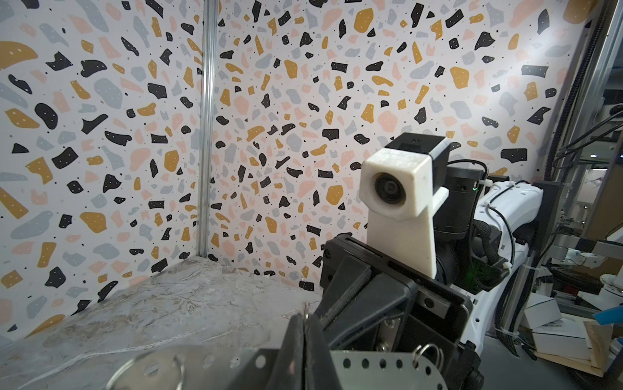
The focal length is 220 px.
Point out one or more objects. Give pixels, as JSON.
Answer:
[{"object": "keyring", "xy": [441, 357]}]

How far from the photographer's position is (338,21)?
0.679 m

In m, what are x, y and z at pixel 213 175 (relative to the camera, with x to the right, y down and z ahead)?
(-0.360, -0.110, 0.837)

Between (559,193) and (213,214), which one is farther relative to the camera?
(213,214)

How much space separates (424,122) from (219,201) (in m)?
0.749

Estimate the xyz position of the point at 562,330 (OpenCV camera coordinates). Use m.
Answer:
(0.664, 0.299, 0.561)

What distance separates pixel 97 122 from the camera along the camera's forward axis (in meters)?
0.500

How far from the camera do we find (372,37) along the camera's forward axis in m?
0.661

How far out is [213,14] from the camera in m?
0.730

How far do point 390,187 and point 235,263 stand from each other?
83.6cm

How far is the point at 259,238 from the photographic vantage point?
81.9 cm

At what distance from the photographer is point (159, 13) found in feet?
1.939

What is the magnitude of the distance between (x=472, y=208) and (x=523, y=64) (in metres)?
0.660

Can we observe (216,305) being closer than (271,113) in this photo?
Yes

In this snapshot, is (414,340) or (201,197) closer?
(414,340)

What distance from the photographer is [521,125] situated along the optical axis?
0.577 metres

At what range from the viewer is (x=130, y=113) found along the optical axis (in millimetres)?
564

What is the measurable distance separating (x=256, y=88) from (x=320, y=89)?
22.4cm
